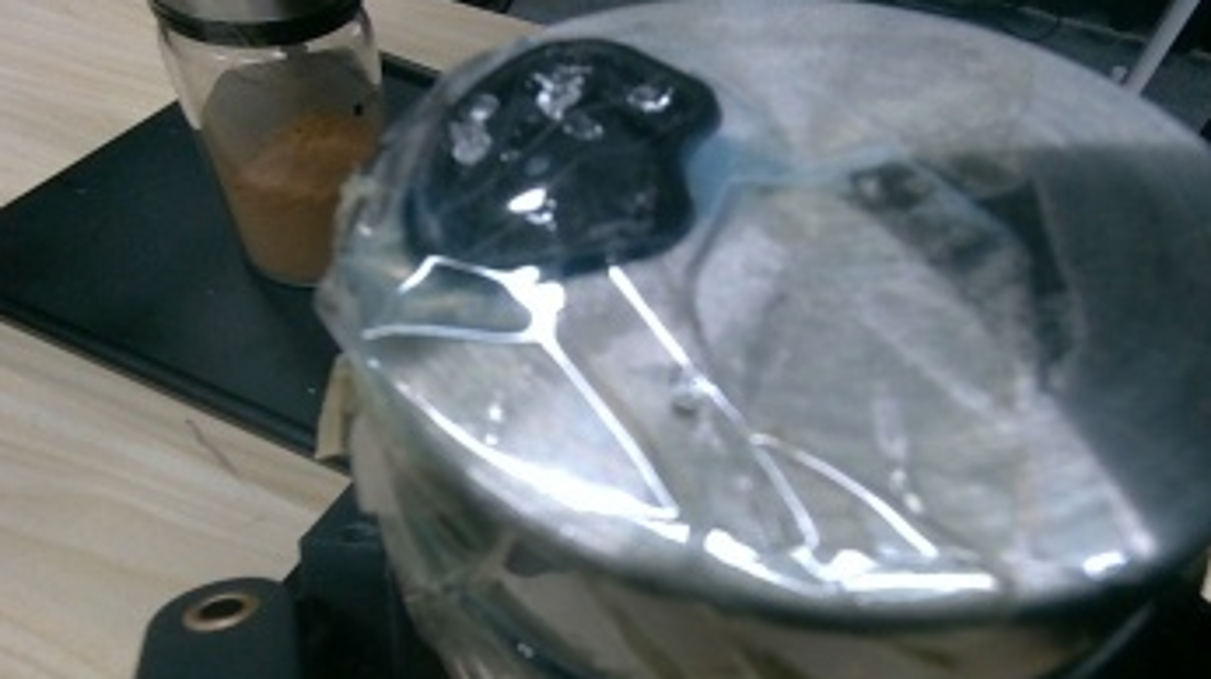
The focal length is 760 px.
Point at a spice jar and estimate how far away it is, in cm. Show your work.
Location: (267, 50)
Endpoints: (203, 144), (379, 100)
Span in the image = sqrt((379 - 203)**2 + (144 - 100)**2) = 181 px
True span ~ 5.6 cm
Distance from the camera = focal length * true span / span in the image = 760 * 5.6 / 181 = 23.5 cm
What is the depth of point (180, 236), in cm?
28.9
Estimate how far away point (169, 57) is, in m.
0.218
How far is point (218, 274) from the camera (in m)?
0.278
